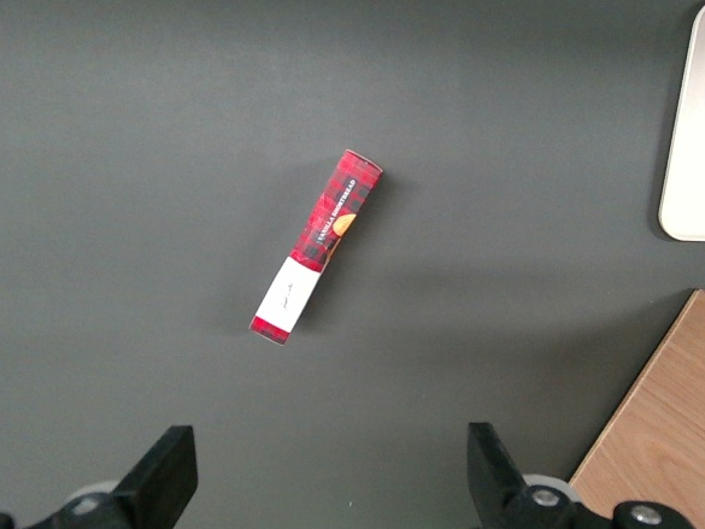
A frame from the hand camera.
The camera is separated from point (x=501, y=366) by 23.2 inches.
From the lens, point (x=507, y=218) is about 21.6 inches away.
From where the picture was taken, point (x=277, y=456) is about 24.4 inches away.
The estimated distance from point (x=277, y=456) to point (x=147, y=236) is 12.9 inches.
